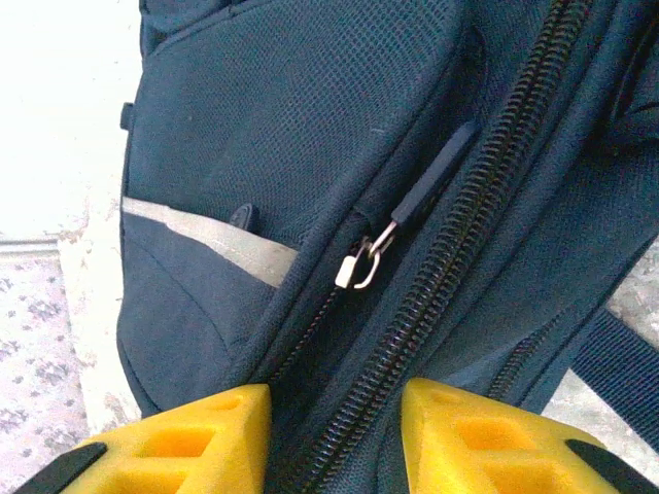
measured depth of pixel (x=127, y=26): 43.6 centimetres
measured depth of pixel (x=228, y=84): 15.2 centimetres
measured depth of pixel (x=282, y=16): 12.9 centimetres
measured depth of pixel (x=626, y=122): 8.8 centimetres
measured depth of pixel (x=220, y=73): 15.5 centimetres
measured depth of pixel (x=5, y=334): 67.1 centimetres
